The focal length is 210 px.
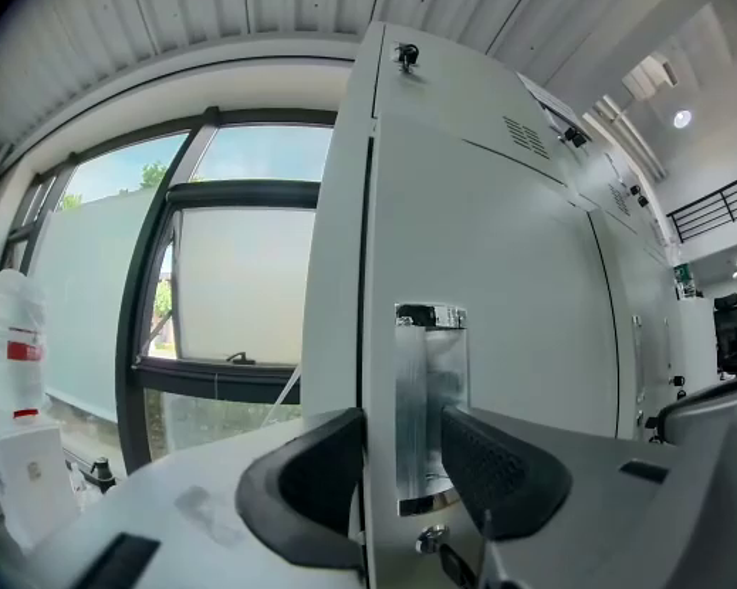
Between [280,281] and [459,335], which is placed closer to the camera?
[459,335]

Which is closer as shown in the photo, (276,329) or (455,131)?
(455,131)

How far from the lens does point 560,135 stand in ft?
0.78

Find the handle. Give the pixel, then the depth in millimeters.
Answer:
(430, 396), 98 millimeters

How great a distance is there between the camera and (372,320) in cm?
10.7

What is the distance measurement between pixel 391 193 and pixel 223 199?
1.10 meters

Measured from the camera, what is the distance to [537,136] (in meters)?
0.22

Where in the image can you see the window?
[236,295]

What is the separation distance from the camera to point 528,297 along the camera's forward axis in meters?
0.12

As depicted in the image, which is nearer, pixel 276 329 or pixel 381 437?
pixel 381 437

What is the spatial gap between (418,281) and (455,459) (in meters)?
0.09

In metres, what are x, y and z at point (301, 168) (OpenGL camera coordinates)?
(-0.366, 0.671, -1.050)

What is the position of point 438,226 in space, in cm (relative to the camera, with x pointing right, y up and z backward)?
(4.2, 4.3, -12.6)

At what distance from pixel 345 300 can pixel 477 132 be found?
0.22 metres

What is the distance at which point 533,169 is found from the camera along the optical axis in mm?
186

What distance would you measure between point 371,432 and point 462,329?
0.07 m

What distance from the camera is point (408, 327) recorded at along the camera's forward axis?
106 millimetres

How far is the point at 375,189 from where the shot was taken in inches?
5.07

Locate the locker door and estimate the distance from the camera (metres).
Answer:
(507, 281), 0.123 metres

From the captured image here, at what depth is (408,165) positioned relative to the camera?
0.14m
